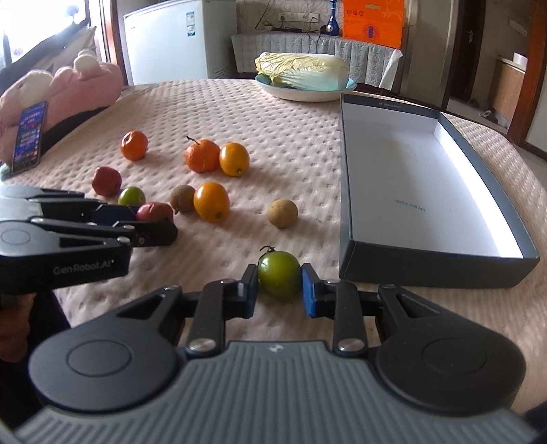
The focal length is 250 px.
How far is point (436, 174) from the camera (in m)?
0.26
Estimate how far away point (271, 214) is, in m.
0.20
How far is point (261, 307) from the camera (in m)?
0.15
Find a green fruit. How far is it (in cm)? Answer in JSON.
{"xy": [280, 276], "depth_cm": 13.2}
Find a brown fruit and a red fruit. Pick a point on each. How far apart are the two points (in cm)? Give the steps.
Brown fruit: at (181, 199), depth ≈ 20.8 cm
Red fruit: at (107, 179), depth ≈ 22.6 cm
Gap across the image ≈ 10.2 cm
Depth gap = 22.6 - 20.8 = 1.8 cm
Distance = √(gap across the image² + depth gap²) = √(10.2² + 1.8²) = 10.4 cm
